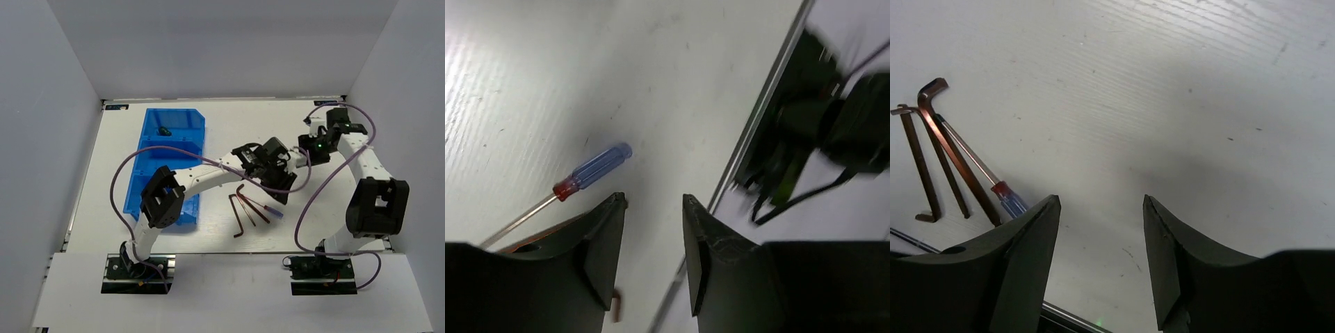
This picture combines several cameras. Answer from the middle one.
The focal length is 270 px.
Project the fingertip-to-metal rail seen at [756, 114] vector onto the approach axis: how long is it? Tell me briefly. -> Close to 165 mm.
